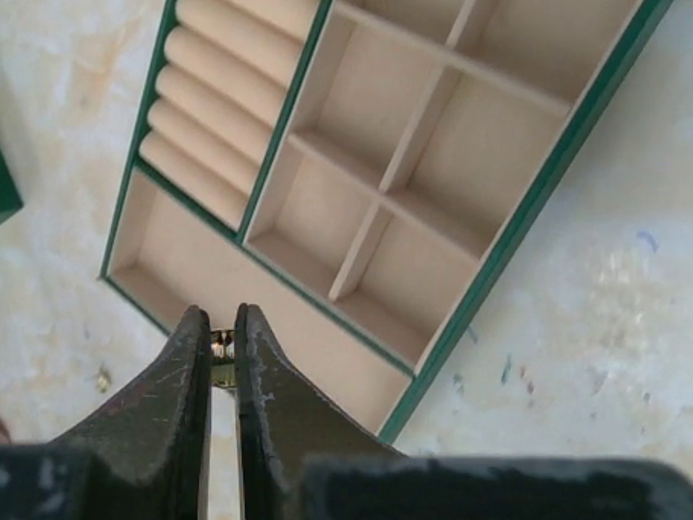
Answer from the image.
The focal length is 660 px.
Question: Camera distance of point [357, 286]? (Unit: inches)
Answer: 9.9

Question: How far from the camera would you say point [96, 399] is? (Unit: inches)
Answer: 15.0

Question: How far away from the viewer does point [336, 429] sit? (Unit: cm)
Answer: 8.1

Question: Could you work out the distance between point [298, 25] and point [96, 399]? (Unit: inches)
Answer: 10.4

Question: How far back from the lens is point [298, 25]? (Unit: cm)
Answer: 22.0

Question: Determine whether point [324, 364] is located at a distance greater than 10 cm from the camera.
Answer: Yes

